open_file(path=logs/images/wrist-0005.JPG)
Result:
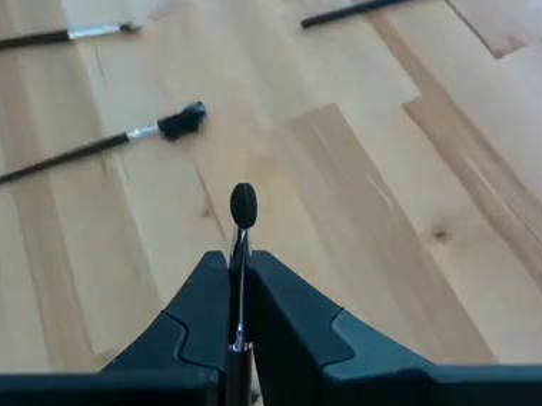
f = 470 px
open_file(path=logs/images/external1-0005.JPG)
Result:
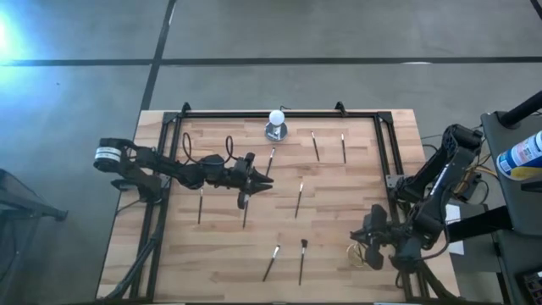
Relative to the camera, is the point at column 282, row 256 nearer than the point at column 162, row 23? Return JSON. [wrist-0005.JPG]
{"value": true}
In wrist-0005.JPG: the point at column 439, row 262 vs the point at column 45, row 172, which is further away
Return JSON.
{"value": "point at column 45, row 172"}
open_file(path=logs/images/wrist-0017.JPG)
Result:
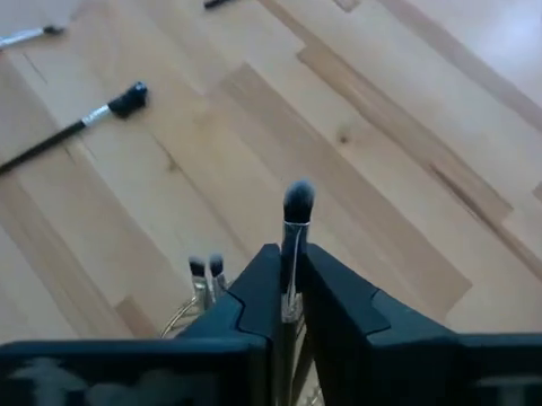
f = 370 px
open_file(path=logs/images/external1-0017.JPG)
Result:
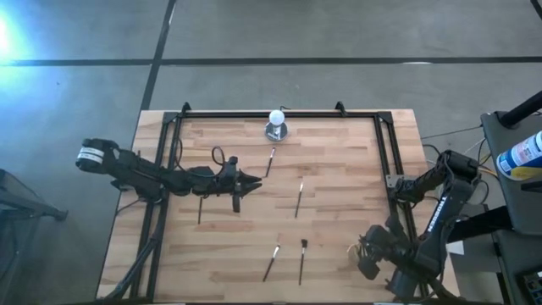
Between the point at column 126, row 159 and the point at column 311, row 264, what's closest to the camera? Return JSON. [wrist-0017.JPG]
{"value": "point at column 311, row 264"}
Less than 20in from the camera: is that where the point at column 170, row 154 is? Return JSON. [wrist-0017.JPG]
{"value": true}
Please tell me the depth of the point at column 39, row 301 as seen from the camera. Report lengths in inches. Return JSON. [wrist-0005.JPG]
{"value_in": 10}
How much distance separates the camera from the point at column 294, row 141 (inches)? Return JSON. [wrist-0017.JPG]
{"value_in": 10}
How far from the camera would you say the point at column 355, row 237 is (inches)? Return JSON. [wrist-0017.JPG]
{"value_in": 10}
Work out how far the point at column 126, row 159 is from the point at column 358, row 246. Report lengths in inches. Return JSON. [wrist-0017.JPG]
{"value_in": 7}
